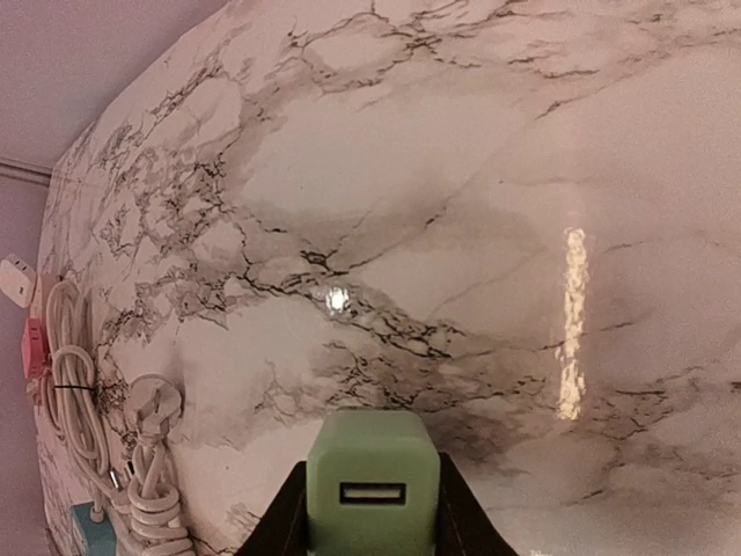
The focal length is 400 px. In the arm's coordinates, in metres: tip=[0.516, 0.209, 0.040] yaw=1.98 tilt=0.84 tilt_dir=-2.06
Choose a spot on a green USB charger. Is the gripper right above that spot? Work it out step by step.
Green USB charger: pixel (371, 488)
Where the gripper would land: (419, 450)
Offset right in the picture ≈ 0.014 m, after correcting for the viewing angle (in raw pixels, the point is left of the landing spot)
Offset up in the picture ≈ 0.006 m, after correcting for the viewing angle (in raw pixels, the point is below the landing spot)
Picture right, in the arm's axes = (cos(yaw), sin(yaw)) = (cos(1.98), sin(1.98)) = (-0.398, 0.917)
Picture up, in the arm's axes = (-sin(yaw), cos(yaw)) = (-0.917, -0.398)
Move = offset right · picture right + offset up · picture up = 0.014 · (-0.398, 0.917) + 0.006 · (-0.917, -0.398) = (-0.011, 0.010) m
Target = tip + move = (0.516, 0.209) + (-0.011, 0.010) = (0.505, 0.219) m
Length of the move = √((-0.011)² + 0.010²) = 0.015 m
Lined up (within 0.02 m)? 0.015 < 0.02, so yes
